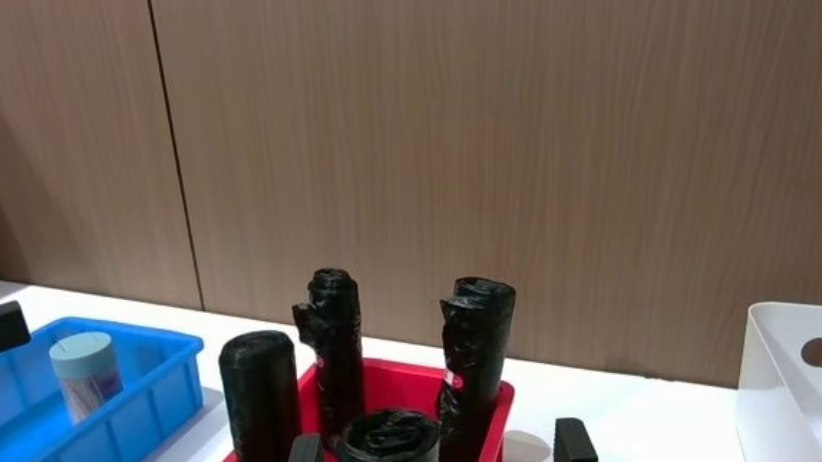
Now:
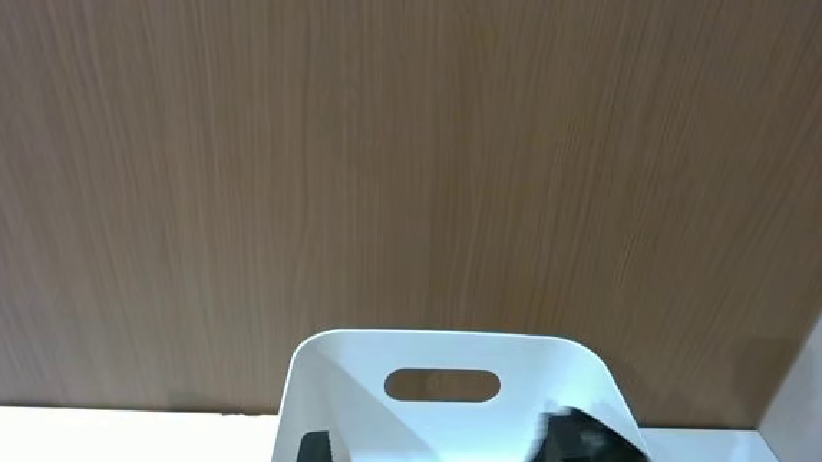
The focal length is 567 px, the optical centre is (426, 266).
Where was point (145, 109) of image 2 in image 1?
[653, 153]
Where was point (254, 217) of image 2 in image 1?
[708, 224]
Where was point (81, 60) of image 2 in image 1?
[622, 125]
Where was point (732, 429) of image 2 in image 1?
out of view
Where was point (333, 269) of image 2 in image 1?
[759, 263]
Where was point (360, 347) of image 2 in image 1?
[787, 317]
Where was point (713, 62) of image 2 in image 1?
out of view
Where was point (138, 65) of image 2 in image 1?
[657, 126]
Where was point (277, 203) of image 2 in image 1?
[728, 213]
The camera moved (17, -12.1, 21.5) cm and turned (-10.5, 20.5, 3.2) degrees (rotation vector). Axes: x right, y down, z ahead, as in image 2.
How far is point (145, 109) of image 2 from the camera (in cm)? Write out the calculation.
Same point in image 1: (653, 153)
Lens distortion: small
With the camera's turn undone = (653, 153) rotated by (10.5, -20.5, -3.2) degrees = (435, 44)
Disparity in x = 435 - 145 = 290 px
Pixels from centre = 435 - 426 = 9 px
Depth = (focal length * move right - pixels from centre * move ahead) / disparity = (567 * 17 - 9 * 21.5) / 290 = (9639 - 193.5) / 290 = 9445.5 / 290 = 32.6 cm
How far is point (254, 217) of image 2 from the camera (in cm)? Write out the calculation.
Same point in image 1: (708, 224)
Lens distortion: small
With the camera's turn undone = (708, 224) rotated by (10.5, -20.5, -3.2) degrees = (484, 116)
Disparity in x = 484 - 254 = 230 px
Pixels from centre = 484 - 426 = 58 px
Depth = (focal length * move right - pixels from centre * move ahead) / disparity = (567 * 17 - 58 * 21.5) / 230 = (9639 - 1247) / 230 = 8392 / 230 = 36.5 cm
